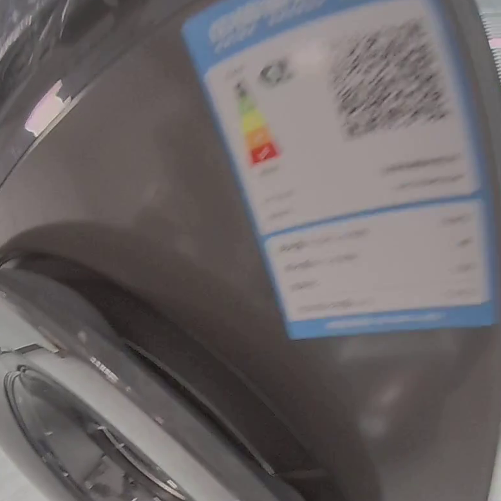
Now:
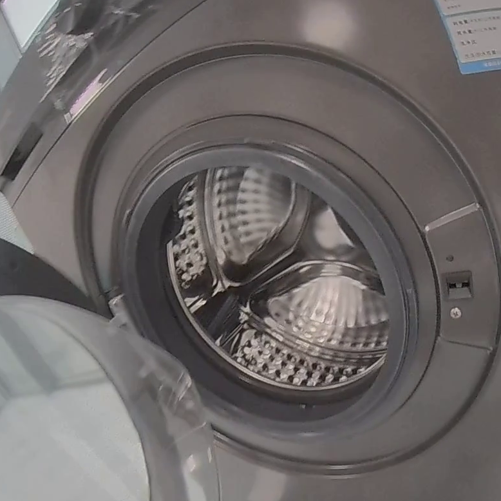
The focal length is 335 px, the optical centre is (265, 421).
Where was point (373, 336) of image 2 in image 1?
hidden
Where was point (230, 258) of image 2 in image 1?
hidden
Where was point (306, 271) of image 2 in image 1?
hidden
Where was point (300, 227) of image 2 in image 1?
hidden
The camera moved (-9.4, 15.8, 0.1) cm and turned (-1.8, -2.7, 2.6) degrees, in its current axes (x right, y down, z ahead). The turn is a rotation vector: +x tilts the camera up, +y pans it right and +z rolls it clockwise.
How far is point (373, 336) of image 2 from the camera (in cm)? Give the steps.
Same point in image 1: hidden, so can't triangulate
Depth by eye ≈ 54.2 cm
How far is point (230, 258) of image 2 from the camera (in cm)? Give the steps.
Same point in image 1: hidden, so can't triangulate
Depth by eye ≈ 61.4 cm
